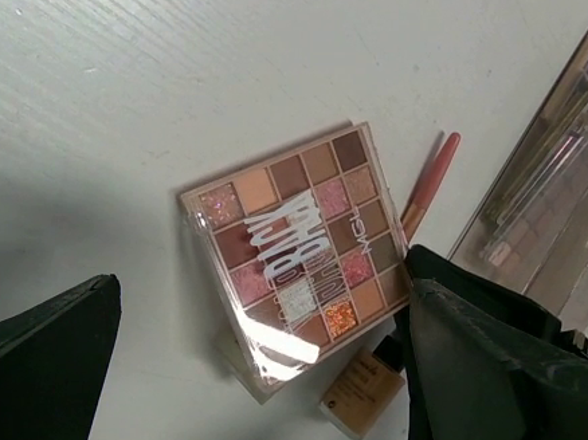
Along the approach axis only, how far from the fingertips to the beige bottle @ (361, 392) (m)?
0.055 m.
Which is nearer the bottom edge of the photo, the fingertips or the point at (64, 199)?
The fingertips.
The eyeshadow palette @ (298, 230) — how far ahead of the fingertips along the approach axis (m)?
0.083 m.
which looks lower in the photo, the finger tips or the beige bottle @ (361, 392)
The beige bottle @ (361, 392).
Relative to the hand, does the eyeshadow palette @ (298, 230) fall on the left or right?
Right.
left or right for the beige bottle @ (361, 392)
Right.
